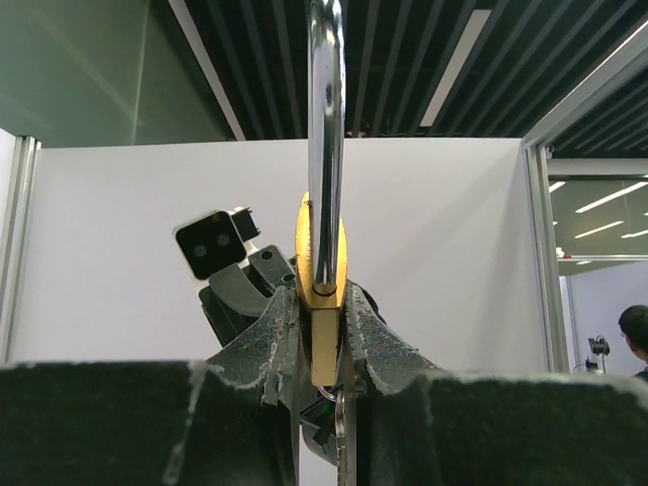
### What distance is the spot at pixel x=23, y=56 from the camera at (meters)? Digits only.
1.093

### Which is nearest the camera out of the spot at pixel x=588, y=130 and the spot at pixel x=469, y=317?
spot at pixel x=469, y=317

### what's the real distance the spot at pixel x=469, y=317 to the spot at pixel x=515, y=357
(in meters) Digits only.
0.112

### What's the z-distance of the spot at pixel x=194, y=126 from the camera (meters)? Digits only.
2.297

### How far does the camera sit from the spot at pixel x=166, y=303 (meters)? Digits only.
0.749

### If I'm looking through this camera, how far away is the spot at pixel x=515, y=357 (meters)? Digits only.
0.734

### What depth would a depth sensor at the camera report for the spot at pixel x=203, y=96 (meters)? Digits only.
2.436

